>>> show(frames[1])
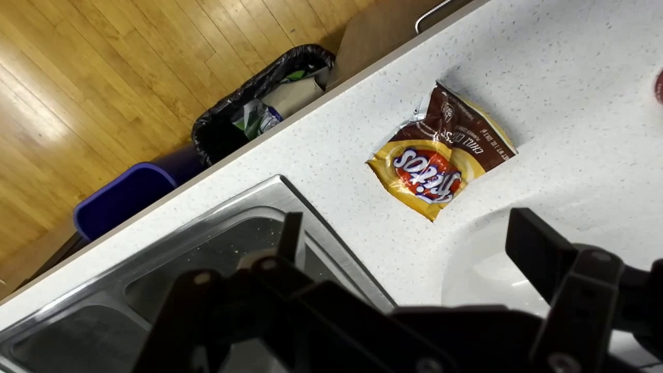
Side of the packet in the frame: right.
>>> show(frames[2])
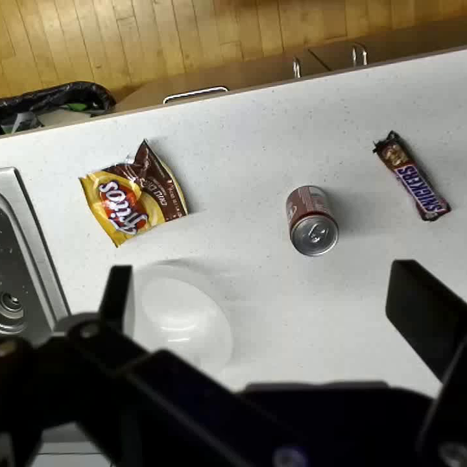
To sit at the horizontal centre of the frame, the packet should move right.
